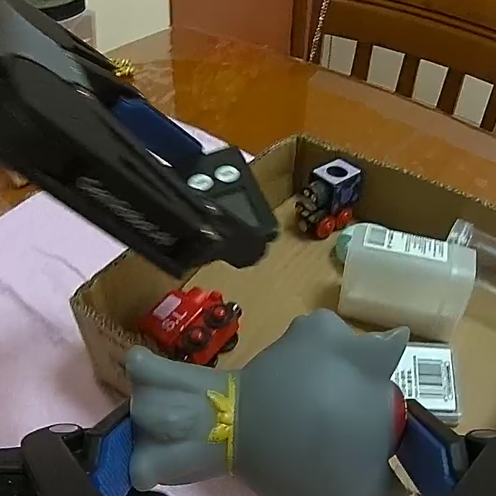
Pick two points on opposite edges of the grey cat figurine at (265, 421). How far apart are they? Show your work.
True size ≈ 6.1 cm
Edges: (132, 421), (400, 423)
Size in the image = √((400 − 132)² + (423 − 421)²) = 268 px
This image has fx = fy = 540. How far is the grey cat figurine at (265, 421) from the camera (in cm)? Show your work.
Depth = focal length × true size / size in the image = 540 × 6.1 / 268 = 12.3 cm
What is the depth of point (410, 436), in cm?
12.0
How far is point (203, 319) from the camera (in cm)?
33.0
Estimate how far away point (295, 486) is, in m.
0.11
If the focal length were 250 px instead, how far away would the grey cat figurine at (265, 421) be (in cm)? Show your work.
Depth = focal length × true size / size in the image = 250 × 6.1 / 268 = 5.7 cm
